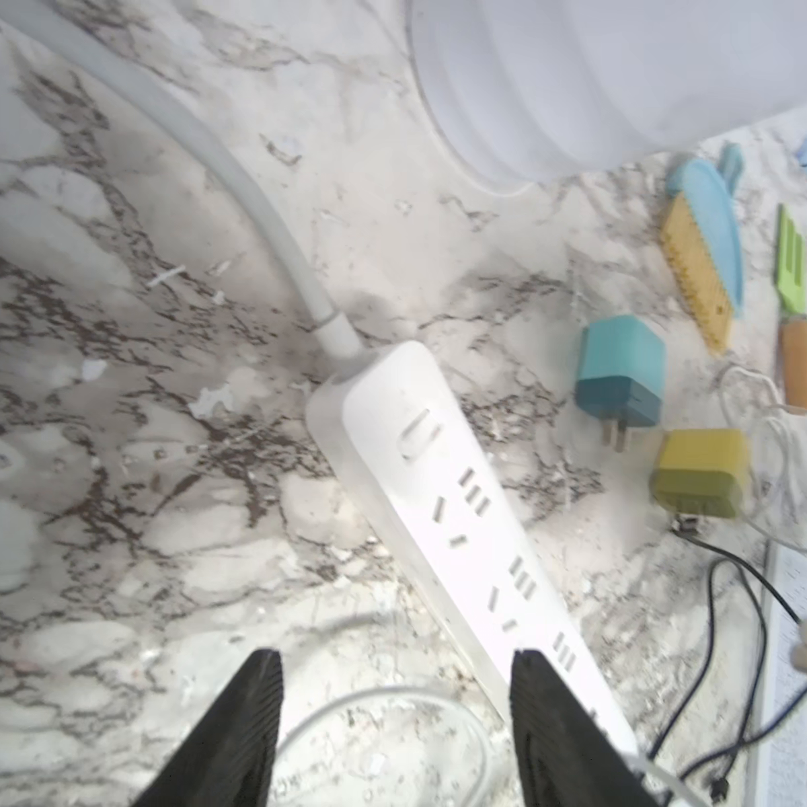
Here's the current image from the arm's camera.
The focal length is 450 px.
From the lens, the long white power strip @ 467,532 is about 159 mm away.
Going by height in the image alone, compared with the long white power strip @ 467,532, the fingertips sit lower.
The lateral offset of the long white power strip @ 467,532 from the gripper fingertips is 27 mm to the right.
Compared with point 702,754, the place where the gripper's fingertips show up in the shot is higher.
